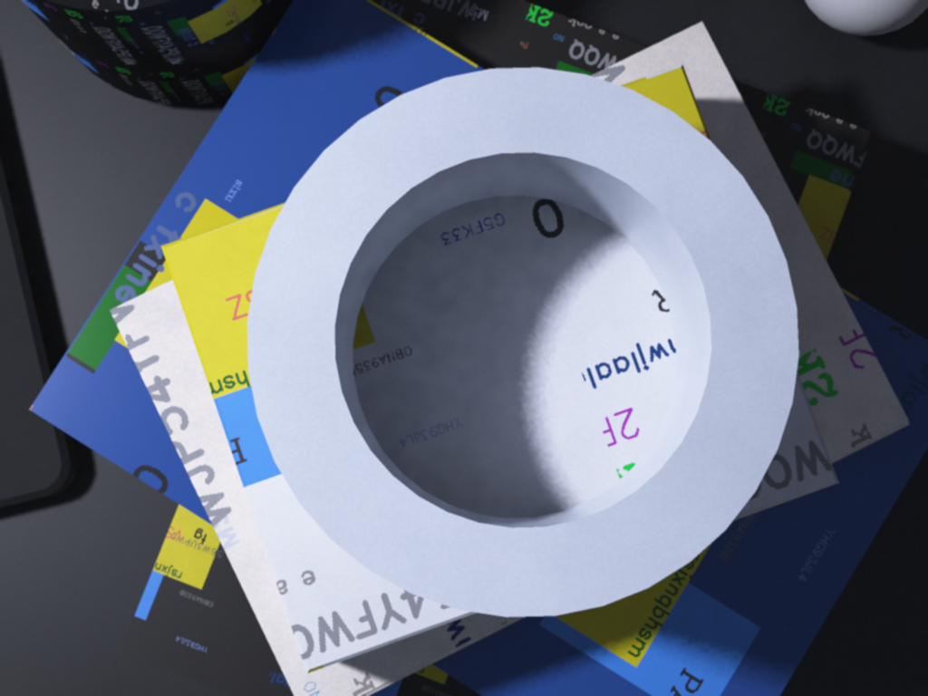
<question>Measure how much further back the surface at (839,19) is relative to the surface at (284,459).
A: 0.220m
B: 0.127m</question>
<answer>B</answer>
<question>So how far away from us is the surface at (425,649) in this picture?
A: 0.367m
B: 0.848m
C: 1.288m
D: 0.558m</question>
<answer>A</answer>
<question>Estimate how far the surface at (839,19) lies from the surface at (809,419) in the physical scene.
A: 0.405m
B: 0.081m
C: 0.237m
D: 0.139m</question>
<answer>D</answer>
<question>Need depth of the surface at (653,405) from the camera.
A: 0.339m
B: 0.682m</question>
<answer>A</answer>
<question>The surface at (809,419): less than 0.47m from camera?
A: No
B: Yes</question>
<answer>B</answer>
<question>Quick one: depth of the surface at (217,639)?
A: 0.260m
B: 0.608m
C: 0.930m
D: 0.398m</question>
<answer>D</answer>
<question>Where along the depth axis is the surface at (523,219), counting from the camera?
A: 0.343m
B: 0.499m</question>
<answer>A</answer>
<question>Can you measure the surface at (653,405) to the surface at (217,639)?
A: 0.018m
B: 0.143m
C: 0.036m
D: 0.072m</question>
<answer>B</answer>
